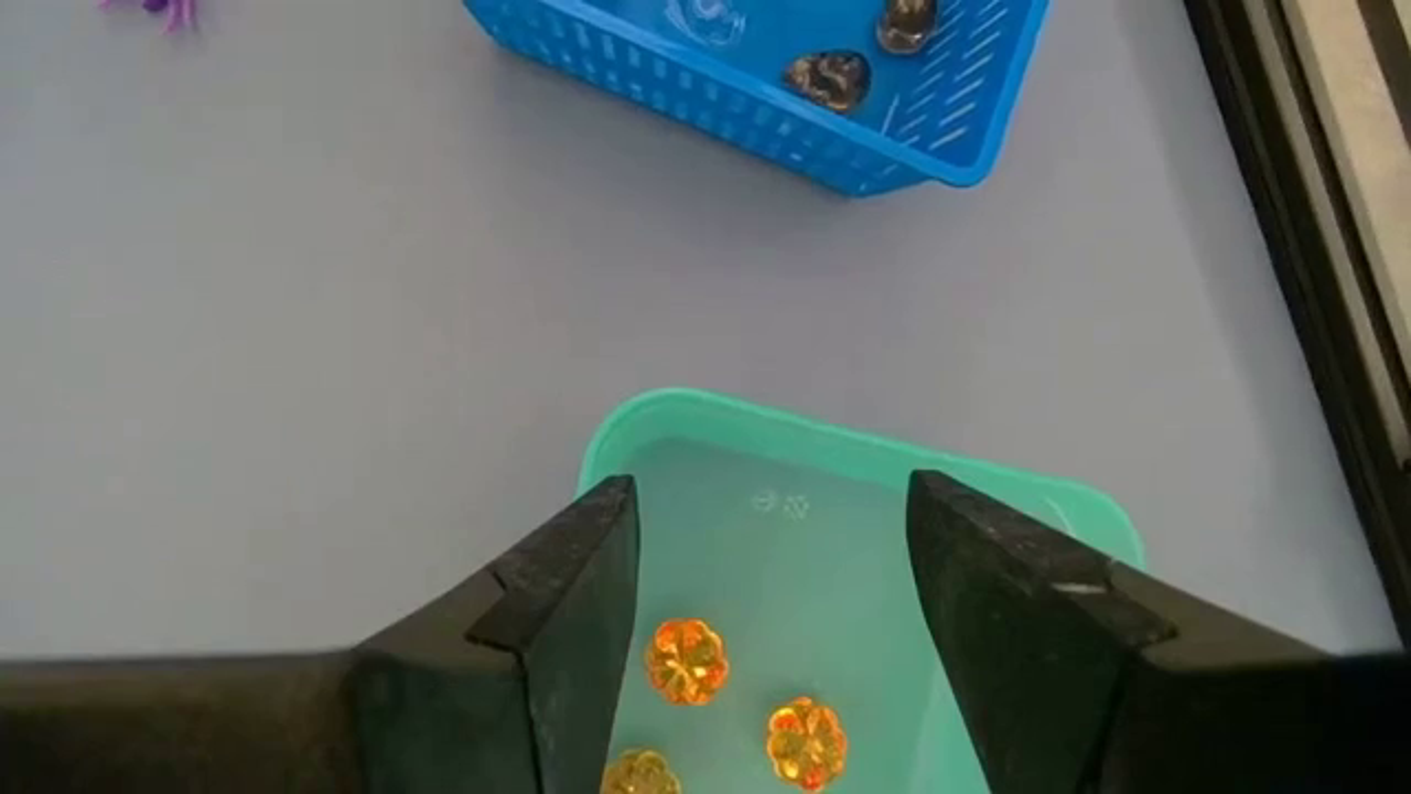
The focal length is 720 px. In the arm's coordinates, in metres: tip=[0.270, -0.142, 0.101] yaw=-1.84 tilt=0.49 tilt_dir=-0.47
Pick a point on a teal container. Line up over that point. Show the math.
Teal container: pixel (772, 488)
Going straight down, the gripper lands at: (701, 505)
Offset right in the picture ≈ 0.021 m
Offset up in the picture ≈ 0.005 m
Picture right, in the arm's axes = (cos(yaw), sin(yaw)) = (cos(-1.84), sin(-1.84)) = (-0.266, -0.964)
Picture up, in the arm's axes = (-sin(yaw), cos(yaw)) = (0.964, -0.266)
Move = offset right × picture right + offset up × picture up = 0.021 × (-0.266, -0.964) + 0.005 × (0.964, -0.266) = (-0.001, -0.022) m
Goal = tip + move = (0.270, -0.142) + (-0.001, -0.022) = (0.269, -0.164) m
Length of the move = √((-0.001)² + (-0.022)²) = 0.022 m
Lined up before the move (within 0.02 m)? 0.022 ≥ 0.02, so no
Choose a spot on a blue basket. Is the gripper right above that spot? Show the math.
Blue basket: pixel (693, 56)
Going straight down, the gripper lands at: (701, 505)
Offset right in the picture ≈ -0.009 m
Offset up in the picture ≈ 0.103 m
Picture right, in the arm's axes = (cos(yaw), sin(yaw)) = (cos(-1.84), sin(-1.84)) = (-0.266, -0.964)
Picture up, in the arm's axes = (-sin(yaw), cos(yaw)) = (0.964, -0.266)
Move = offset right × picture right + offset up × picture up = -0.009 × (-0.266, -0.964) + 0.103 × (0.964, -0.266) = (0.102, -0.019) m
Goal = tip + move = (0.270, -0.142) + (0.102, -0.019) = (0.372, -0.161) m
Length of the move = √(0.102² + (-0.019)²) = 0.104 m
Lined up (within 0.02 m)? 0.104 ≥ 0.02, so no
